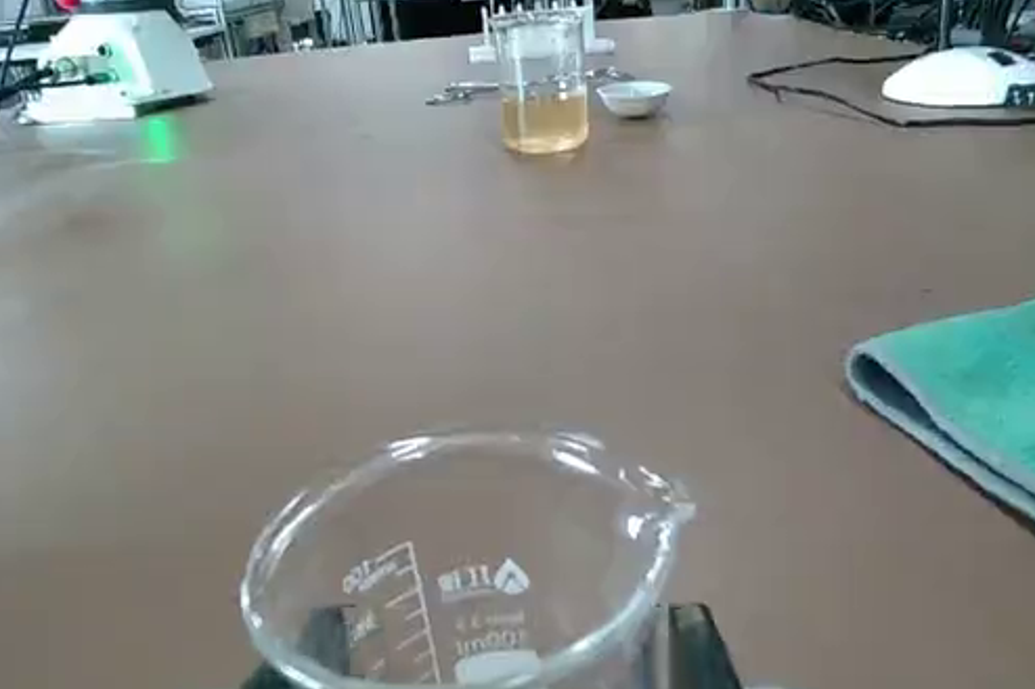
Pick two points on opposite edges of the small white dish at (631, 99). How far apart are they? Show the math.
Real size ≈ 5.6 cm
Edges: (602, 99), (665, 99)
Apparent size = 665 - 602 = 63 px
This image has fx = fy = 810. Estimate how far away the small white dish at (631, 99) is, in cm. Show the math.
Depth = focal length * real size / apparent size = 810 * 5.6 / 63 = 72.0 cm
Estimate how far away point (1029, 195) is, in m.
0.461
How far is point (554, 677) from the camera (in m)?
0.106
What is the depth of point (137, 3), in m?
0.980
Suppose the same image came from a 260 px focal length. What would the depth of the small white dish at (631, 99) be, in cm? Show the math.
Depth = focal length * real size / apparent size = 260 * 5.6 / 63 = 23.1 cm
